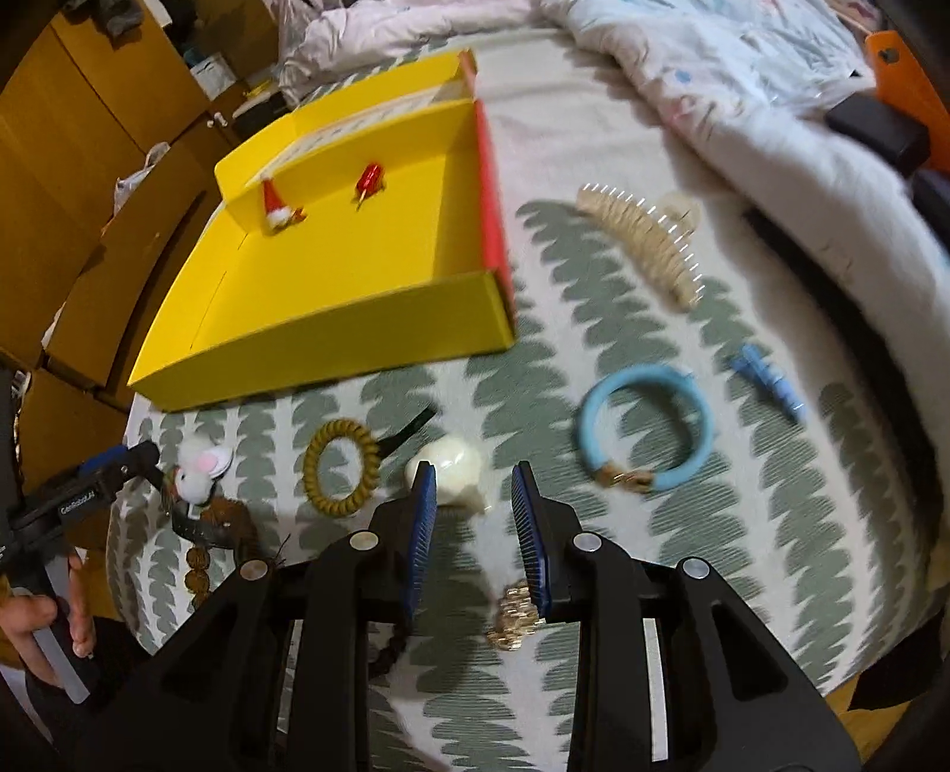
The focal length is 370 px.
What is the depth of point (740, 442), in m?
0.144
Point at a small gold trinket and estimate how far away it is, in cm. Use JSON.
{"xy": [514, 612], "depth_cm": 14.6}
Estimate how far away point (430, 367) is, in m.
0.199
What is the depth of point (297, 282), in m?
0.278
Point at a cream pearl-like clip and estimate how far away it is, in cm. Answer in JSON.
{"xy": [449, 470], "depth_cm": 15.2}
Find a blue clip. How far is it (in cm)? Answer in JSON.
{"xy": [766, 380], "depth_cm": 14.7}
